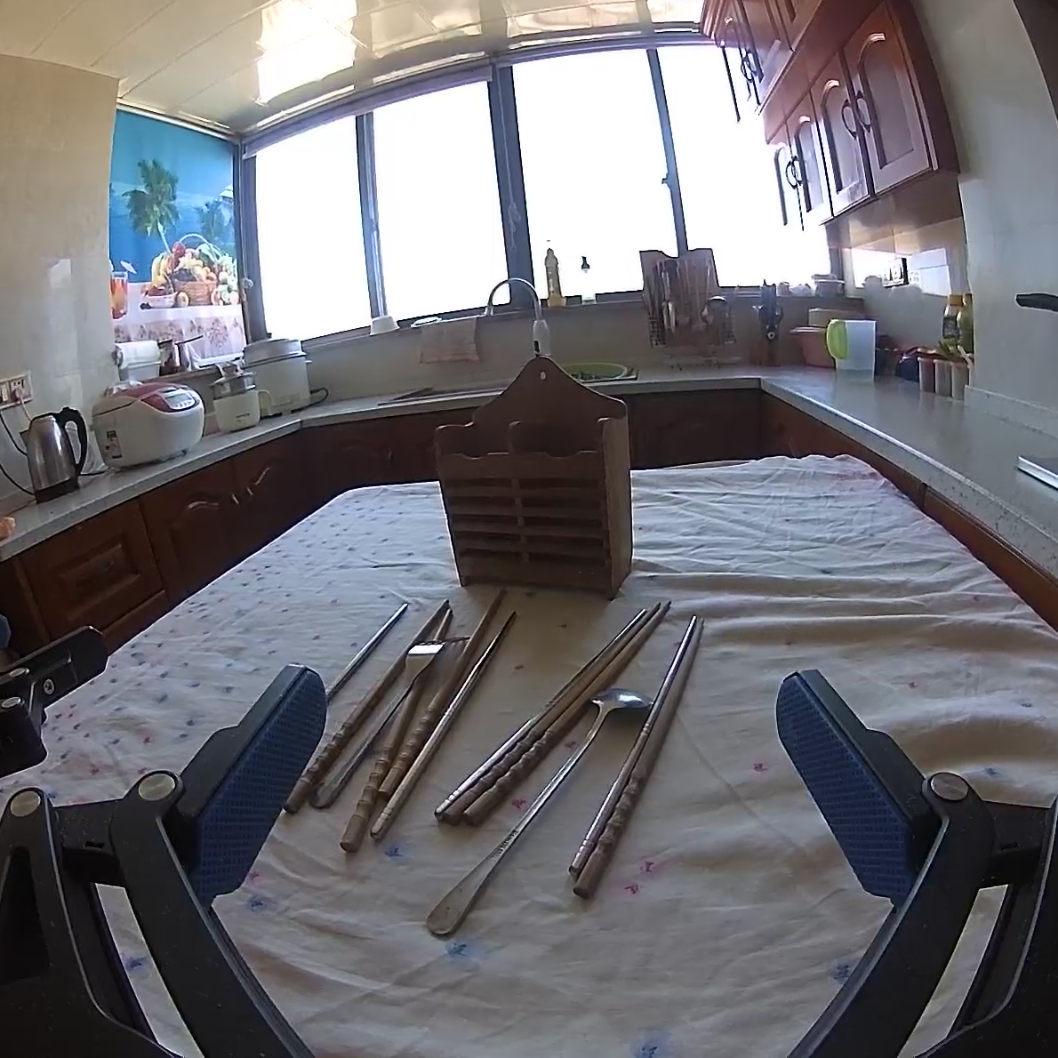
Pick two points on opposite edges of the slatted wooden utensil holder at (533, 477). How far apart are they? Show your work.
Physical size ≈ 18.9 cm
Edges: (529, 362), (537, 584)
Size in the image = √((537 − 529)² + (584 − 362)²) = 222 px
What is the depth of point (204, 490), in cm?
122.4
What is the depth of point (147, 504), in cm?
102.2
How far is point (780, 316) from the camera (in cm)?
167.3
